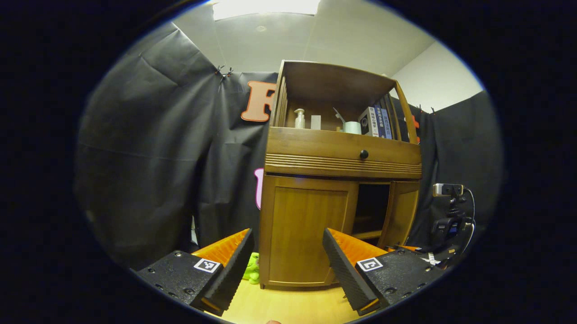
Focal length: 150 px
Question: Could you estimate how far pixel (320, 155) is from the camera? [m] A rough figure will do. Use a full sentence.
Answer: The z-distance from the camera to pixel (320, 155) is 0.40 m.

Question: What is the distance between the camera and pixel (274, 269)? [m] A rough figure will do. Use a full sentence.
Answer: The range from the camera to pixel (274, 269) is 0.39 m.

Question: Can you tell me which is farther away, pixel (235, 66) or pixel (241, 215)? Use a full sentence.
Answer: Of pixel (235, 66) and pixel (241, 215), the one with the larger depth is pixel (235, 66).

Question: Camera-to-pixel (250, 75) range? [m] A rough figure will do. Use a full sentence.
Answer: The distance between the lens and pixel (250, 75) is 0.85 m.

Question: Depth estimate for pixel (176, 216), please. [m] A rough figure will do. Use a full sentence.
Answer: The camera sees pixel (176, 216) at a depth of 0.44 m.

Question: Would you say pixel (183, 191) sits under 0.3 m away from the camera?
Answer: Nope

